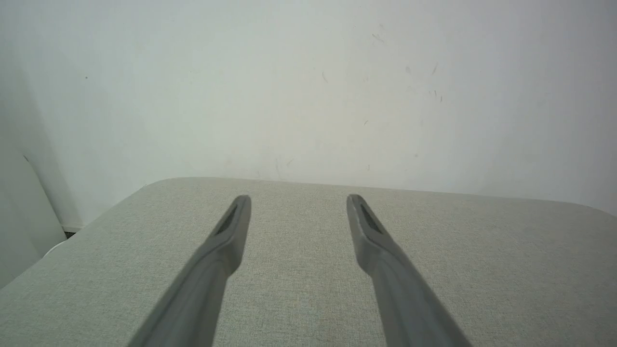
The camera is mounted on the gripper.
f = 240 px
### How far from the camera would you say the surface at (289,40) is?
(1) 21.3 in
(2) 34.5 in
(3) 13.2 in
1

### Report the point-to-point distance between the surface at (565,245) and the surface at (231,260).
(1) 10.8 in
(2) 18.7 in
2

### Quick check: how far is the surface at (102,292) from the surface at (419,105)?
(1) 13.9 in
(2) 26.6 in
(3) 7.3 in
2

### Compared with the surface at (312,89), is the surface at (102,292) closer to the camera?
(1) No
(2) Yes
2

### What depth would a depth sensor at the camera report for the surface at (419,105)?
(1) 23.1 in
(2) 35.2 in
(3) 15.2 in
1

### What's the depth to the surface at (231,260)?
(1) 3.1 in
(2) 4.9 in
1

### The surface at (146,82) nearer to the lens than the surface at (565,245)?
(1) No
(2) Yes
1

